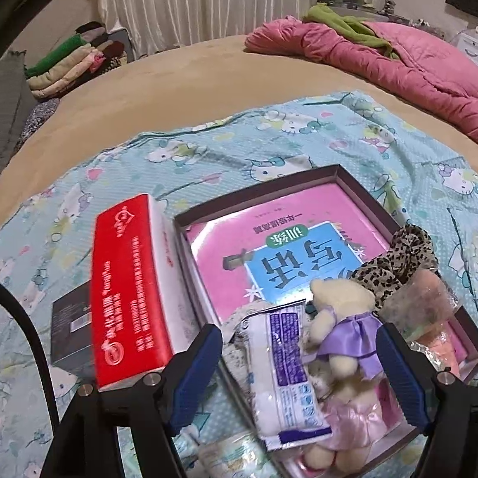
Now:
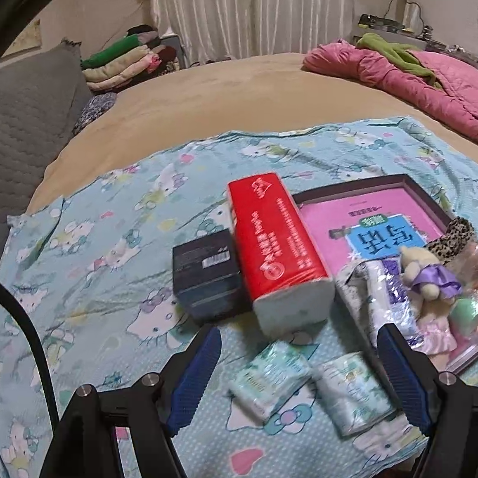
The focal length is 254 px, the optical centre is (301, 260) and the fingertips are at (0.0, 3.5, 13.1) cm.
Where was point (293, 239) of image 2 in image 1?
[137, 304]
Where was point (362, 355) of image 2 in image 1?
[254, 436]
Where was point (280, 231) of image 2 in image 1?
[127, 291]
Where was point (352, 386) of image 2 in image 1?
[238, 477]
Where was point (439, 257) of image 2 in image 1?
[375, 287]
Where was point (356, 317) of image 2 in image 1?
[242, 391]
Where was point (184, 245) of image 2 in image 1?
[63, 298]
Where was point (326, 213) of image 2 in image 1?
[223, 233]
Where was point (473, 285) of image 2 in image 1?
[424, 331]
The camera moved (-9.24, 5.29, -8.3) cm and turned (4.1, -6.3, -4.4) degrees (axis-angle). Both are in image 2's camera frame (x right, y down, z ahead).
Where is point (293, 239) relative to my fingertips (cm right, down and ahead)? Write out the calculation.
In image 1: (137, 304)
Lens distortion: too large to triangulate
Estimated depth ≈ 24.2 cm
Right of the camera = (x - centre x) × depth / focal length = (293 - 301) × 24.2 / 254 = -0.8 cm
Down from the camera = (y - centre y) × depth / focal length = (239 - 260) × 24.2 / 254 = -2.0 cm
Offset = (right, down, depth) - fingertips = (-0.8, -2.0, 24.2) - (0.0, 3.5, 13.1) = (-0.8, -5.5, 11.1) cm
Would closing now pinch that exact spot? no
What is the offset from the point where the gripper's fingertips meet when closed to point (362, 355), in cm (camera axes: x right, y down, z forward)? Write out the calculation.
In image 1: (254, 436)
Lens distortion: too large to triangulate
Estimated depth ≈ 24.3 cm
Right of the camera ≈ 6.3 cm
Down from the camera ≈ 9.8 cm
Offset = (right, down, depth) - fingertips = (6.3, 9.8, 24.3) - (0.0, 3.5, 13.1) = (6.3, 6.3, 11.2) cm
Would closing now pinch that exact spot? no
